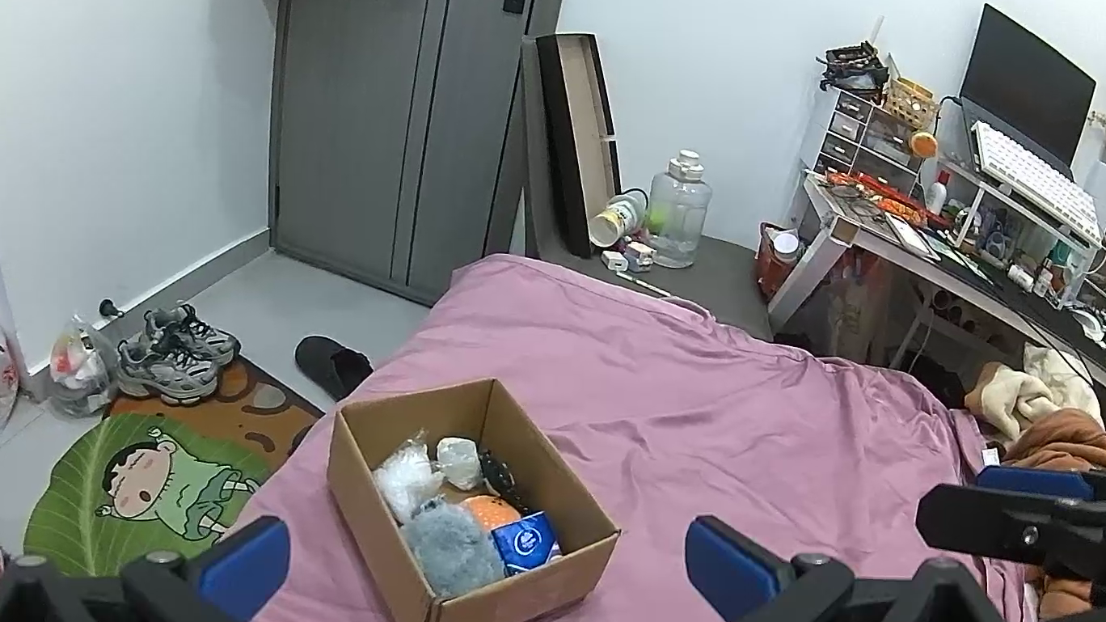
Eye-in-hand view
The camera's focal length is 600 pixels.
1. Suppose the black slipper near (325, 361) is rotated so it points at the blue tissue pack. Does it then point left or right in the camera's view?
right
2. Would pushing the blue tissue pack to the left, as seen from the camera, move it toward the black slipper?
yes
3. Assuming the black slipper and the blue tissue pack were identical in real size, which would cover more pixels, the blue tissue pack or the black slipper?
the blue tissue pack
4. Zoomed in at the top of this image and scrolling down, which of the blue tissue pack or the black slipper comes into view first?
the black slipper
5. Does `assert z(the blue tissue pack) <= z(the black slipper)` pass, with z the distance along the camera's optical axis?
yes
